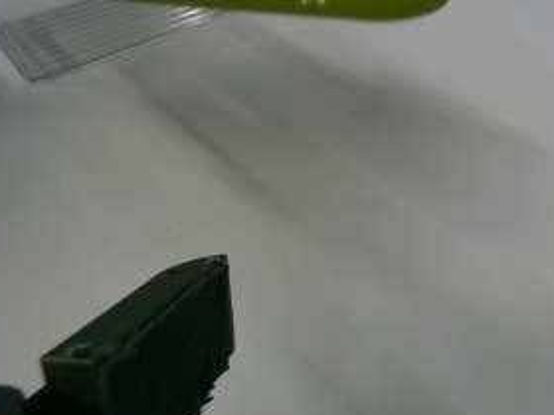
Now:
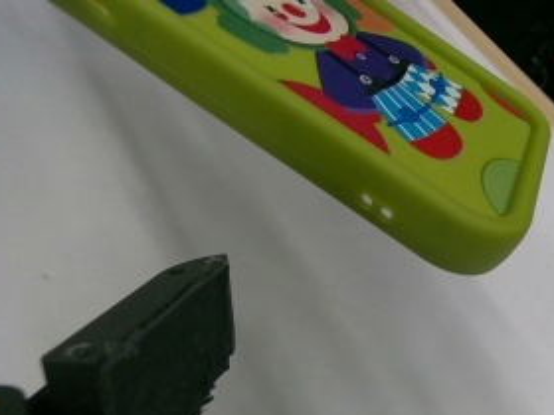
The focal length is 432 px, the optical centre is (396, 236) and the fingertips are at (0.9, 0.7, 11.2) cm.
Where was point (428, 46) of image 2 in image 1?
out of view
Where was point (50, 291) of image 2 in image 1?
[170, 239]
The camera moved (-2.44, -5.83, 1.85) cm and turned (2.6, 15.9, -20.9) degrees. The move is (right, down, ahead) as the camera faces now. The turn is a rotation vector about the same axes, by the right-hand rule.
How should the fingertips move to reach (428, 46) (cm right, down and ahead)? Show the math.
Same point in image 1: out of view, so can't triangulate
Depth by eye ≈ 12.7 cm
Right of the camera = (x - centre x) * depth / focal length = (428 - 396) * 12.7 / 432 = 0.9 cm
Down from the camera = (y - centre y) * depth / focal length = (46 - 236) * 12.7 / 432 = -5.6 cm
From the fingertips = (right, down, depth) - fingertips = (0.9, -5.6, 12.7) - (0.9, 0.7, 11.2) = (0.0, -6.3, 1.5) cm
Between the fingers? no
